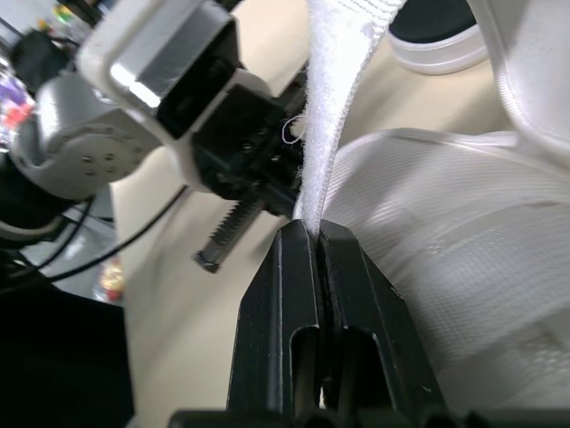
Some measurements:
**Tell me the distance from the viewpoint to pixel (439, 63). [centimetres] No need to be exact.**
approx. 21cm

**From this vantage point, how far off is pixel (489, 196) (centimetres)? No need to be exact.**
approx. 9cm

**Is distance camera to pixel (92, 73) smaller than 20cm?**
yes

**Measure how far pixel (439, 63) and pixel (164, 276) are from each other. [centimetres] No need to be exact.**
approx. 24cm

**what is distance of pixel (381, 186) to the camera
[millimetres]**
approx. 112mm

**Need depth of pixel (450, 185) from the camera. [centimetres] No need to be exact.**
approx. 10cm

